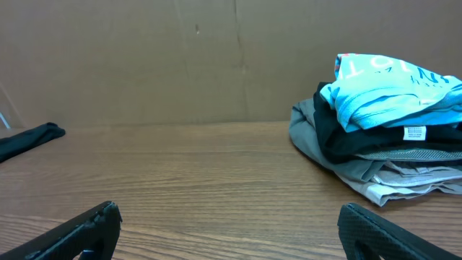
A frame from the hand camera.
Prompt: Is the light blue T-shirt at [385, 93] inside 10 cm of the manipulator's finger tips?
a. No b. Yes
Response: a. No

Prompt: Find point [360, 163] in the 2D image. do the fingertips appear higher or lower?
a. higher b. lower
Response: b. lower

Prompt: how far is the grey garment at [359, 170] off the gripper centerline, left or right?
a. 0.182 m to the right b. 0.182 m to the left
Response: a. 0.182 m to the right

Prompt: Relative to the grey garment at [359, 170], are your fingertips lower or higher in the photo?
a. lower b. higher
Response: a. lower

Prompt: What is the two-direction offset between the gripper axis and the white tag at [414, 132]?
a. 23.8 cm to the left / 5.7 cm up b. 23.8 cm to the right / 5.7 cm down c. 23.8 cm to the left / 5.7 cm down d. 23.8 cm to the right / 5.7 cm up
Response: b. 23.8 cm to the right / 5.7 cm down

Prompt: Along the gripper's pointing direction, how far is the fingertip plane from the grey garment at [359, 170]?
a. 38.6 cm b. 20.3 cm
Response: b. 20.3 cm

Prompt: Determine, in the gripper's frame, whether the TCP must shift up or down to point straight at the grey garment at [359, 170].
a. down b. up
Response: a. down

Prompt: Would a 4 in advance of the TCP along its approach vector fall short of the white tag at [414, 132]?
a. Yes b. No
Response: a. Yes

